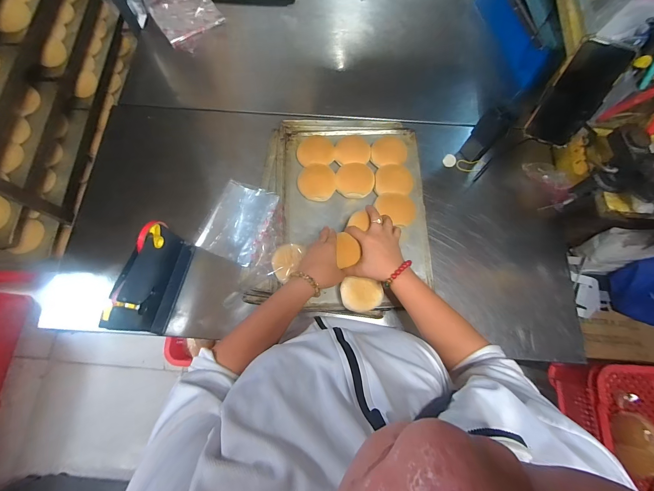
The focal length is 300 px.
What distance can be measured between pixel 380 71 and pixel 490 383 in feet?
2.91

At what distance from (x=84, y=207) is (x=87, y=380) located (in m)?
1.11

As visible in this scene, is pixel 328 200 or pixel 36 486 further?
pixel 36 486

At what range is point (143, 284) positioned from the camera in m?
0.60

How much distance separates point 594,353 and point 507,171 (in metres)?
0.59

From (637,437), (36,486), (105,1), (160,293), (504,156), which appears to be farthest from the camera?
(36,486)

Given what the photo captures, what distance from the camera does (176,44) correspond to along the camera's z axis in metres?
0.89

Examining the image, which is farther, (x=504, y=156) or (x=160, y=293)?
(x=504, y=156)

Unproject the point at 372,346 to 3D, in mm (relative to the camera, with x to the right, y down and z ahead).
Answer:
(53, 117, 345)

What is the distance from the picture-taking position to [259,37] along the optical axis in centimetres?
94.8

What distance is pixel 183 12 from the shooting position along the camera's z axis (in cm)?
89.8

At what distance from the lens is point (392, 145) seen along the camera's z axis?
2.301 ft

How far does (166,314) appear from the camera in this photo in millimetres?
670

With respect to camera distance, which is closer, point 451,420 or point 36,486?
point 451,420

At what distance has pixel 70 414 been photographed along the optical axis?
4.502 ft

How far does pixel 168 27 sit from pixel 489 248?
3.627 feet

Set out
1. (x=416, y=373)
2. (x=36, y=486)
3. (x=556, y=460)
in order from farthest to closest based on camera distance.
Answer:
(x=36, y=486) > (x=416, y=373) > (x=556, y=460)

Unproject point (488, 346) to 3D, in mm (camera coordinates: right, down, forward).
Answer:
(249, 155, 456)

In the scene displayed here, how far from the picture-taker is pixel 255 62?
976 mm

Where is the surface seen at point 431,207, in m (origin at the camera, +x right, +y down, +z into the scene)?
(0.273, -0.098, 0.770)

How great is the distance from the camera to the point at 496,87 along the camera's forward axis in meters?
0.92

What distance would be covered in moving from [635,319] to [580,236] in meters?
0.31

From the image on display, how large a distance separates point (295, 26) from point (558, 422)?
110.7cm
